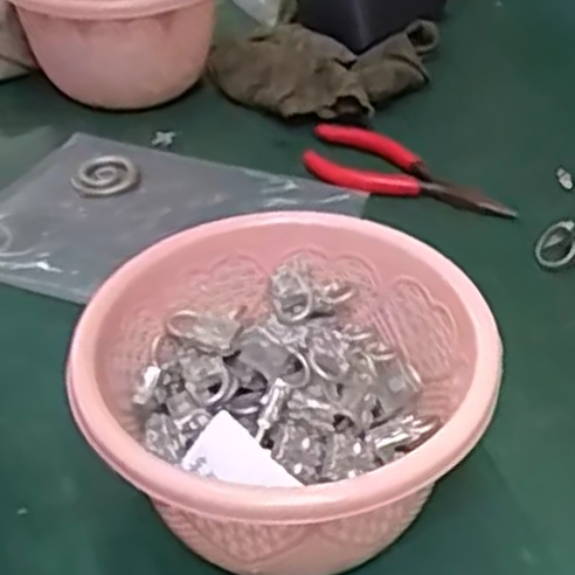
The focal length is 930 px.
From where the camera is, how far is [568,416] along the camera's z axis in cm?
41.5

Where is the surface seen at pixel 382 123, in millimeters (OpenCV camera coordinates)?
(64, -110, 623)

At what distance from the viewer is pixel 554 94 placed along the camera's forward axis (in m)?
0.649

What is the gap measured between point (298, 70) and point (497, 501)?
1.045ft

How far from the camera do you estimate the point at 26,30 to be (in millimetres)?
578

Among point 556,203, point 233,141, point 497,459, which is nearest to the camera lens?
point 497,459

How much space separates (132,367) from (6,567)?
3.65 inches

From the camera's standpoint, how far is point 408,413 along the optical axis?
1.227 feet

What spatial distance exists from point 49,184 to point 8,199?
0.026 m

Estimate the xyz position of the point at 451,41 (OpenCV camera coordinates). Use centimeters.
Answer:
(12.2, -18.3, 68.8)

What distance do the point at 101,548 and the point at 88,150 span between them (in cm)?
28.5

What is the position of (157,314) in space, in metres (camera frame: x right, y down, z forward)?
(-0.052, 0.011, 0.378)

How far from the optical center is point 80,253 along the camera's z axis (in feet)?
1.701

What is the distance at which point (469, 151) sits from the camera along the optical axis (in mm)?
636

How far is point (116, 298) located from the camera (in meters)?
0.353

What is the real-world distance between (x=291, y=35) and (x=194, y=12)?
0.221ft

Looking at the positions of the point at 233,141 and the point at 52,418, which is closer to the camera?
the point at 52,418

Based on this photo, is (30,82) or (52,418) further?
(30,82)

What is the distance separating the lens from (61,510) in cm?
38.4

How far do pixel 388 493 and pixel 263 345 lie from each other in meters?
0.103

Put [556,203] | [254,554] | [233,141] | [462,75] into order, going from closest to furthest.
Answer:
1. [254,554]
2. [556,203]
3. [233,141]
4. [462,75]

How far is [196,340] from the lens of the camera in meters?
0.375
